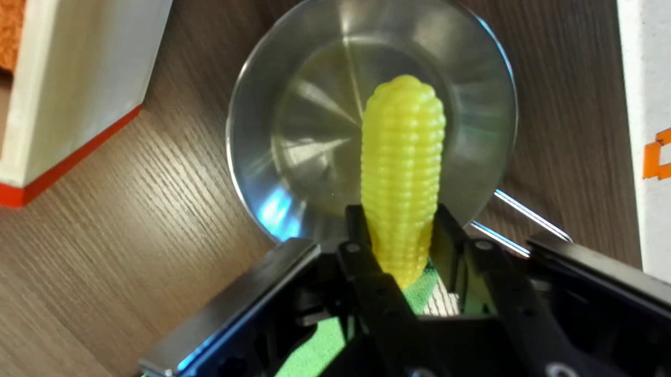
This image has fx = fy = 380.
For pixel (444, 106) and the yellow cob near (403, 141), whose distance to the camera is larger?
pixel (444, 106)
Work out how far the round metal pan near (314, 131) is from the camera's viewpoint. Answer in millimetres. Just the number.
195
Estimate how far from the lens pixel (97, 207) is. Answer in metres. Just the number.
0.196
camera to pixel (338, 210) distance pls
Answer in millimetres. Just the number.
212
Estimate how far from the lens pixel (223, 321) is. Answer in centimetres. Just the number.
9.1
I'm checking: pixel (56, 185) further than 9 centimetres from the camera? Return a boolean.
true
